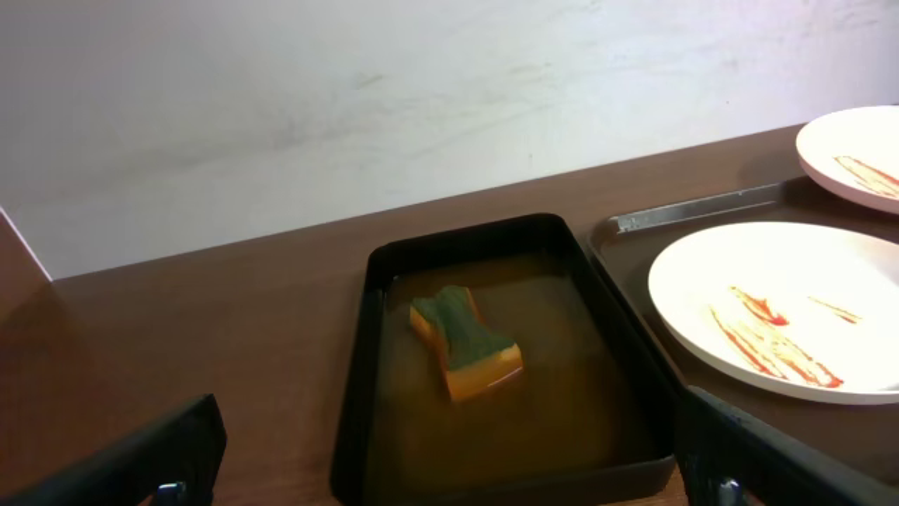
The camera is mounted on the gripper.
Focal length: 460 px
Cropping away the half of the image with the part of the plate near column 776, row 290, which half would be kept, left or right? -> left
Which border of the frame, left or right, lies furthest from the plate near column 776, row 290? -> left
